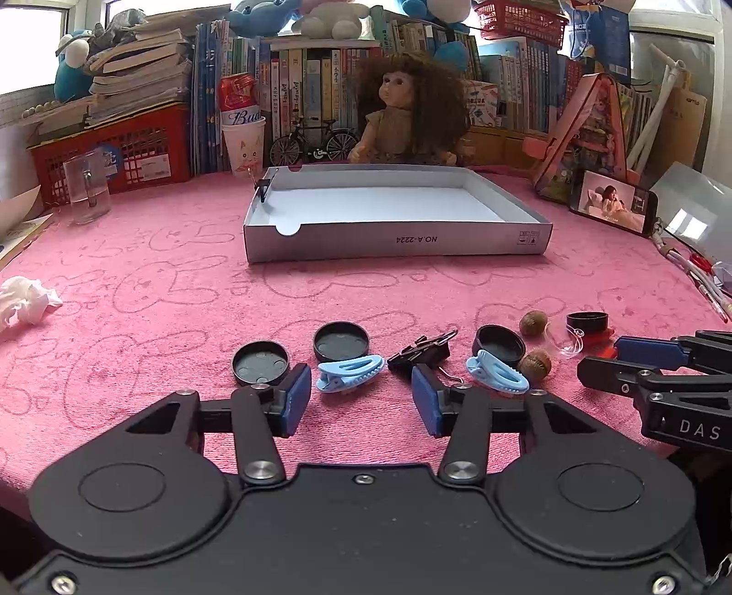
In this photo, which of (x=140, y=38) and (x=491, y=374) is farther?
(x=140, y=38)

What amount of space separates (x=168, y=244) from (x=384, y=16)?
59.4 cm

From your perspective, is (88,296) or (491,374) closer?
(491,374)

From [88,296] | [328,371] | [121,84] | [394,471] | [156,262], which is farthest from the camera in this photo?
[121,84]

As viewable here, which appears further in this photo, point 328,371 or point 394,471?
point 328,371

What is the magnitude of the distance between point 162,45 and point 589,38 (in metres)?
0.943

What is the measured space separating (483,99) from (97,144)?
2.537ft

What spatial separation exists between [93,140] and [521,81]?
34.88 inches

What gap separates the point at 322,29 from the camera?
0.520 meters

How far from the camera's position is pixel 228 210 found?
0.400 metres

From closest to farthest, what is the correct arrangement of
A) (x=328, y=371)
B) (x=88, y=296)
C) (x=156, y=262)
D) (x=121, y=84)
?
1. (x=328, y=371)
2. (x=88, y=296)
3. (x=156, y=262)
4. (x=121, y=84)

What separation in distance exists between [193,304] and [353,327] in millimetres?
125

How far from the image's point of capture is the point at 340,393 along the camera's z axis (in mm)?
177

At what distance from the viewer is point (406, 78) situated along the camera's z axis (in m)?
0.472

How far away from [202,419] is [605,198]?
0.598m

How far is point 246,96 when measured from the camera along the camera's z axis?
46.1 cm

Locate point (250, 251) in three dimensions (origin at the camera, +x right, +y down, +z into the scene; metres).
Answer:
(-0.096, -0.032, 0.278)

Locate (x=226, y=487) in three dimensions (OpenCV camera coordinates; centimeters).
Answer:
(-2.6, 3.7, 5.2)

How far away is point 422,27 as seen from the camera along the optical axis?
0.546 metres

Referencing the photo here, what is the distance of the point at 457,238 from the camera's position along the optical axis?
0.302 metres

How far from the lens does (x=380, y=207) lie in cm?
41.5

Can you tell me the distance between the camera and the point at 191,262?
287mm

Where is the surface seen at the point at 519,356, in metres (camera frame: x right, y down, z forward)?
(0.095, 0.042, 0.191)
